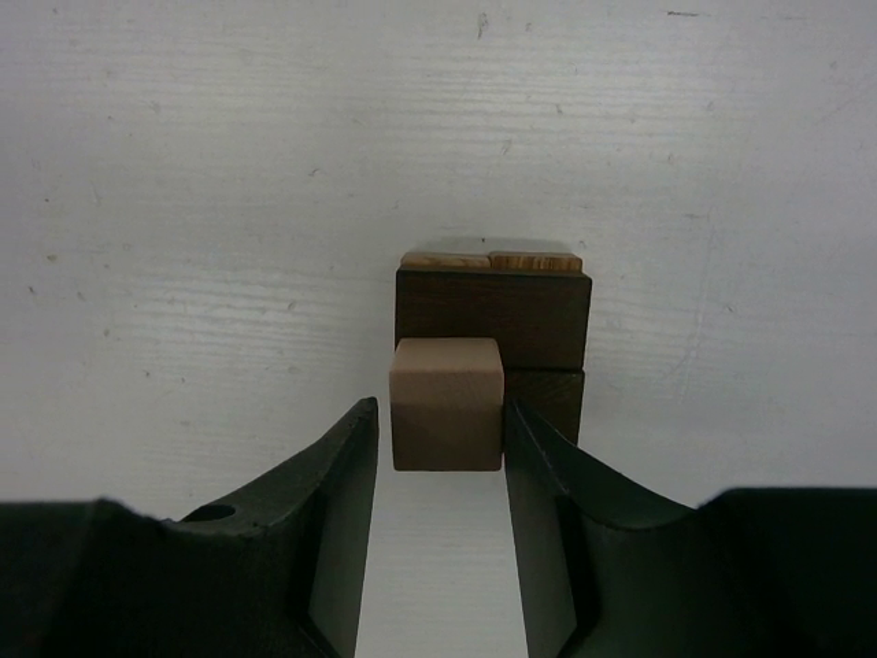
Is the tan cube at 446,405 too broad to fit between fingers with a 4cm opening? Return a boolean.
False
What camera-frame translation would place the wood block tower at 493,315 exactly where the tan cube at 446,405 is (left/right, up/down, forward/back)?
Left by 1.4cm / down by 2.4cm / back by 1.9cm.
